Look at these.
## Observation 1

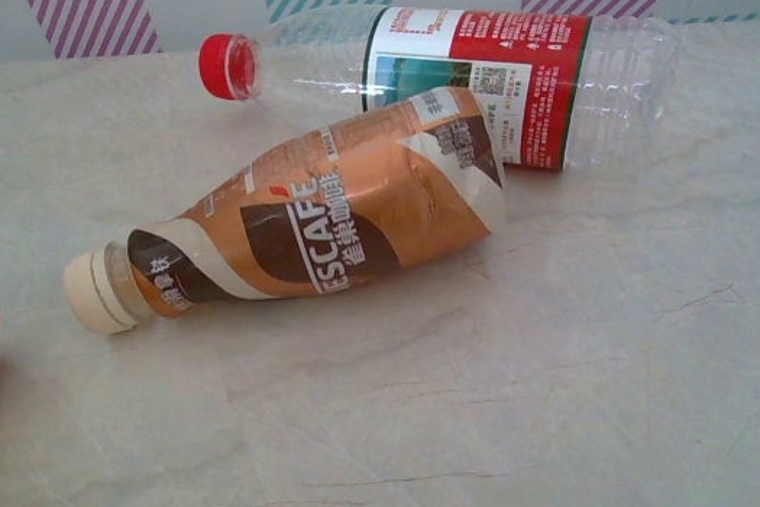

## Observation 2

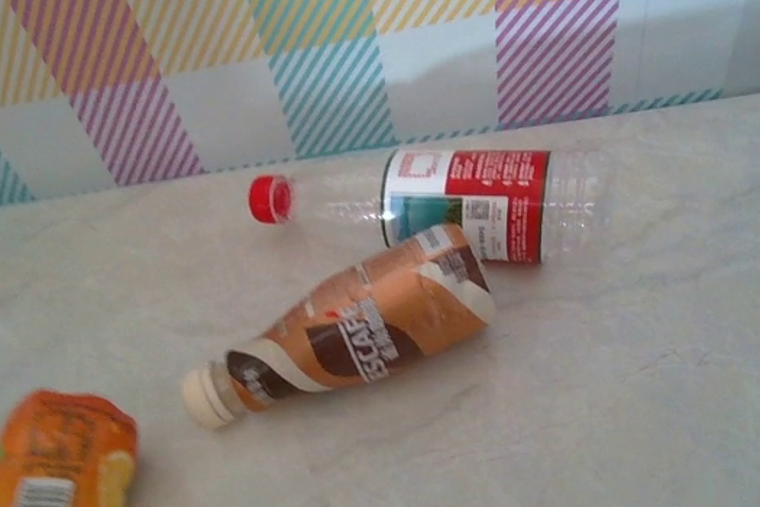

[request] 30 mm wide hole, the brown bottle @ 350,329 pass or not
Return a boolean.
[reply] false
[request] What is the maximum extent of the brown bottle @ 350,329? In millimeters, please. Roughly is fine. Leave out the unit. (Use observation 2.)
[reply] 161
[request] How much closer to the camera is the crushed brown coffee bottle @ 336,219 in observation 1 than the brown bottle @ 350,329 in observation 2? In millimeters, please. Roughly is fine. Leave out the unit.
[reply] 77
